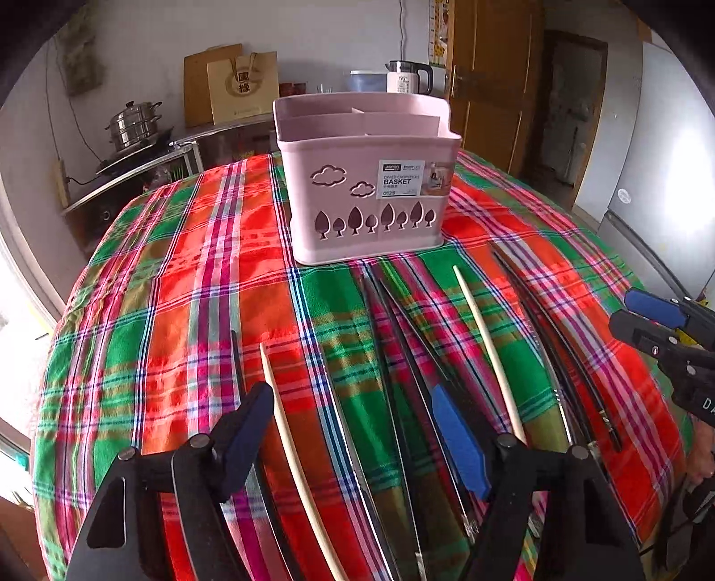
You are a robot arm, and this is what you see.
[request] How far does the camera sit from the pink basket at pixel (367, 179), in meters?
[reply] The pink basket at pixel (367, 179) sits about 0.19 m away.
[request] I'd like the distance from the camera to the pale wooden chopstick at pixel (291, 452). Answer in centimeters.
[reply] Approximately 13 cm.
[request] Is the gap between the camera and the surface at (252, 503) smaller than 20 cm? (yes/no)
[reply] Yes.
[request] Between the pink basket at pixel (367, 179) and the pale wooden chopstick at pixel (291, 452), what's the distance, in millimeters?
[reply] 192 mm or so.
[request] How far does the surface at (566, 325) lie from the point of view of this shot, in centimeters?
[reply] I'd say 19 cm.
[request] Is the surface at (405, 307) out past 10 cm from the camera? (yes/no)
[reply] Yes.
